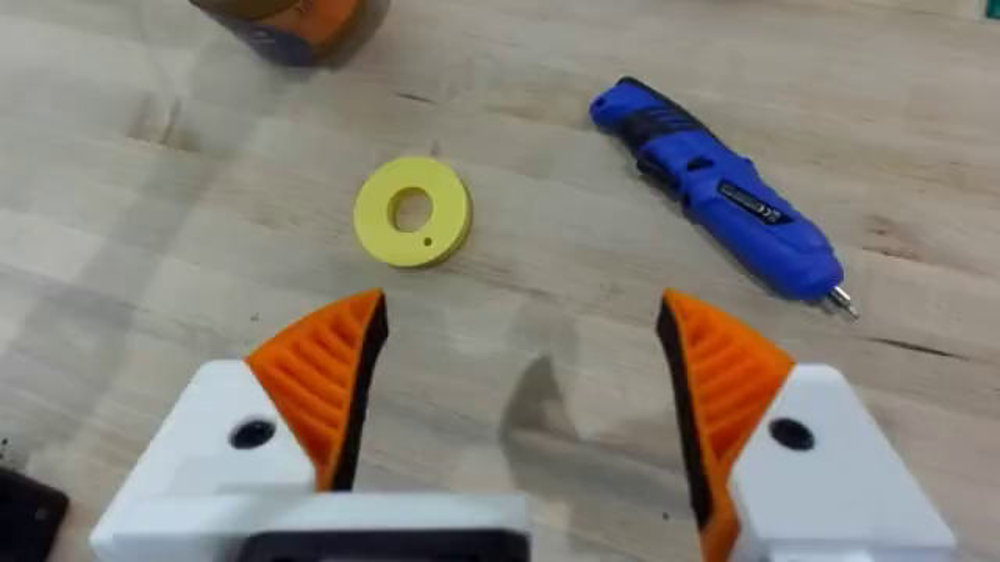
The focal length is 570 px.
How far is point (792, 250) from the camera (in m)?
0.362
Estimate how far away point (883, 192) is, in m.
0.402
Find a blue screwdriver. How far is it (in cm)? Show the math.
Pixel: (707, 177)
Edge pixels: (612, 88), (857, 318)
Apparent span = sqrt((857 - 612)^2 + (318 - 88)^2) = 336 px
Actual span: about 23.2 cm
Depth = focal length * actual span / apparent span = 570 * 23.2 / 336 = 39.4 cm
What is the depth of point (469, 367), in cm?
41.9
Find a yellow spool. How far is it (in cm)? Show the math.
Pixel: (417, 248)
Edge pixels: (353, 212), (471, 212)
Apparent span = 471 - 353 = 118 px
Actual span: about 9.3 cm
Depth = focal length * actual span / apparent span = 570 * 9.3 / 118 = 44.9 cm
